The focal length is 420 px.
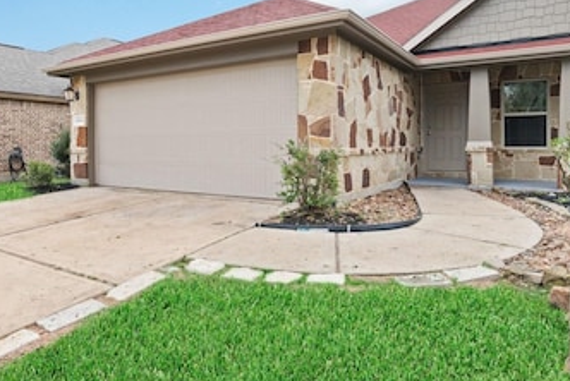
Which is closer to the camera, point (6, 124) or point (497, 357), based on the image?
point (497, 357)

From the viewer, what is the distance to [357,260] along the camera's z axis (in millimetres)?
3874

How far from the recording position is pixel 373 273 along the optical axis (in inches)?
138

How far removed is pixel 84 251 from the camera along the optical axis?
13.5 ft

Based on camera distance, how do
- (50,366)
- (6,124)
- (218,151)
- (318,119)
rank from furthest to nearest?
1. (6,124)
2. (218,151)
3. (318,119)
4. (50,366)

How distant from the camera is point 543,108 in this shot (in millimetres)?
8839

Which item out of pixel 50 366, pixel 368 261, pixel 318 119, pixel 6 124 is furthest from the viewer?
pixel 6 124

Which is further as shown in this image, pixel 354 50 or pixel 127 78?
pixel 127 78

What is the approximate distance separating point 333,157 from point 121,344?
11.8 ft

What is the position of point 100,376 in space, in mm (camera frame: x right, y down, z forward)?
(-900, 884, 2061)

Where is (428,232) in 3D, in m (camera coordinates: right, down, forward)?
(1.53, 0.42, 4.80)

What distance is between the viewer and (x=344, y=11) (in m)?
5.38

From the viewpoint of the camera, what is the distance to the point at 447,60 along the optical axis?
8.27m

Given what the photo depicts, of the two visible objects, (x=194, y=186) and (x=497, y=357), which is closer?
(x=497, y=357)

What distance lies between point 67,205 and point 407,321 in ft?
19.2

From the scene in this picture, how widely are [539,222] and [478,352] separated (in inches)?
149

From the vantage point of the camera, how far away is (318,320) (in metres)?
2.68

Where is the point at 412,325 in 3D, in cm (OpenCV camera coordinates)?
(73, 77, 264)

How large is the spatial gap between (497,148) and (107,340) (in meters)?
8.92

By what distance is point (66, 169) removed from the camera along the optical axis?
10641mm

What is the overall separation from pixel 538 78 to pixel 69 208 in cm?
916

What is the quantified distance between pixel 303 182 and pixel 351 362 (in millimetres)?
3364

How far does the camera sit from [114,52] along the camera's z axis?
24.9 ft
